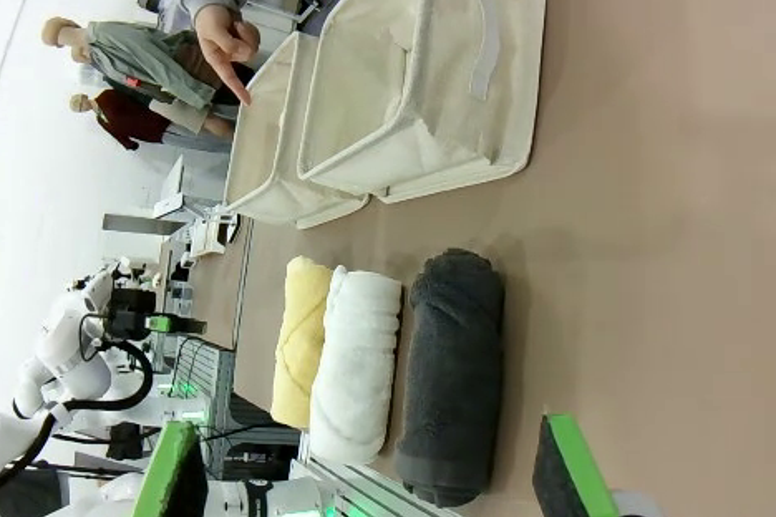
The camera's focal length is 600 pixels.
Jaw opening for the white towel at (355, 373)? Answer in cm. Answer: I'd put it at 7.8cm.
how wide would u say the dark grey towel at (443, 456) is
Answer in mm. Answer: That'd be about 80mm.
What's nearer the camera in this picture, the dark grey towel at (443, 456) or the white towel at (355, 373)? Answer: the dark grey towel
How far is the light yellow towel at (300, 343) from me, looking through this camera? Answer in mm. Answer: It's 771mm away.
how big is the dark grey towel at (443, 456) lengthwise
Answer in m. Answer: 0.215m end to end.
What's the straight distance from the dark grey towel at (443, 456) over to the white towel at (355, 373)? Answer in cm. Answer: About 18.5cm apart.
